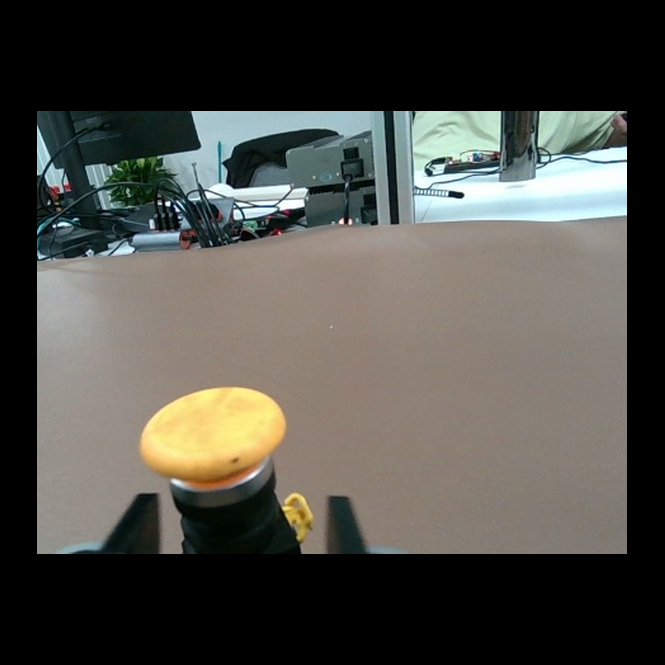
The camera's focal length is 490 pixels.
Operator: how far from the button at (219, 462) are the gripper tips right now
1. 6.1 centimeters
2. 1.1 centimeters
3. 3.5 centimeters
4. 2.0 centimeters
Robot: 1
